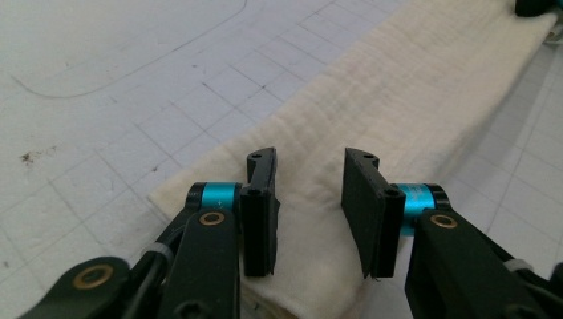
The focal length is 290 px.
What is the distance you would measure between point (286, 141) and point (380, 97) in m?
0.061

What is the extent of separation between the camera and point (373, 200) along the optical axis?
0.075 metres

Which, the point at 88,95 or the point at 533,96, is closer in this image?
the point at 88,95

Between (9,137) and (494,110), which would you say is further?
(494,110)

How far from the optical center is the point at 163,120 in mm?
136

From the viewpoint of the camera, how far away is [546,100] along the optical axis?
164 millimetres

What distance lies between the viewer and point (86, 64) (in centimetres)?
15.3

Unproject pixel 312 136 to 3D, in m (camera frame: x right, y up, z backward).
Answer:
(0.013, 0.010, -0.118)

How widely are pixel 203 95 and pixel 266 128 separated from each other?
0.163 ft

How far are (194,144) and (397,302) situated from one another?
0.100 meters

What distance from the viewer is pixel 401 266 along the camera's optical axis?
0.092 m

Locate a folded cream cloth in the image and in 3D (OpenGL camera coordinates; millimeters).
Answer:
[397, 105], at (57, 26, -141)

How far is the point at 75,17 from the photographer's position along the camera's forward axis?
174 millimetres

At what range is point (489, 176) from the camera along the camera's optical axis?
13.2 cm

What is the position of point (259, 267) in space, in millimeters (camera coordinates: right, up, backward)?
(-6, -29, -78)

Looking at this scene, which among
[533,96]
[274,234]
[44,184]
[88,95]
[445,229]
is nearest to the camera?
[445,229]

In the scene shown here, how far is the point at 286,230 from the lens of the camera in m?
0.094

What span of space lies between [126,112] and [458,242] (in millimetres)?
141
